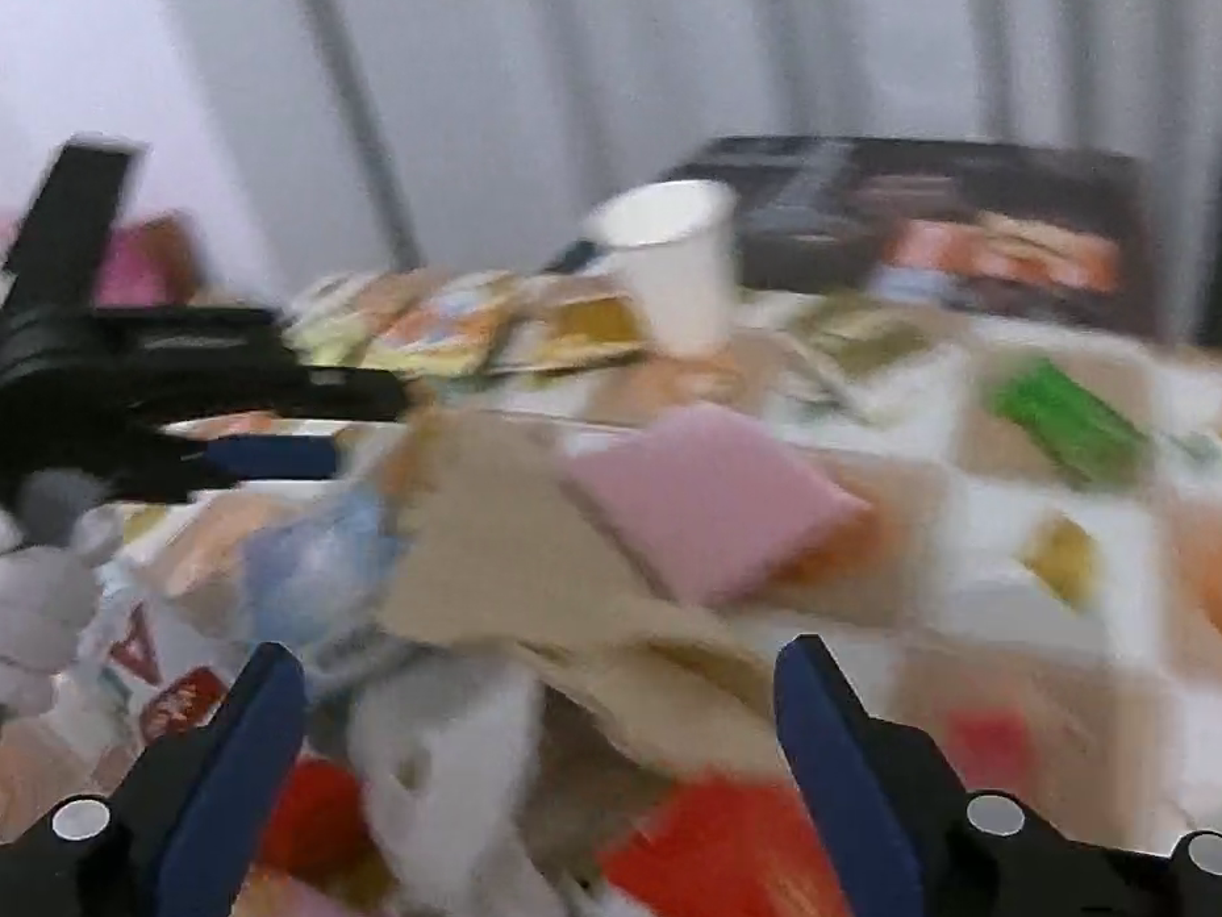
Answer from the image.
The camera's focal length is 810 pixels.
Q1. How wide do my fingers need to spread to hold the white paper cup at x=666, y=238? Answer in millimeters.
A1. 69 millimeters

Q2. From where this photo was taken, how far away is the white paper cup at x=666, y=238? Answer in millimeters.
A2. 439 millimeters

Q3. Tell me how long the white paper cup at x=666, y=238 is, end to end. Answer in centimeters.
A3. 9.8 centimeters

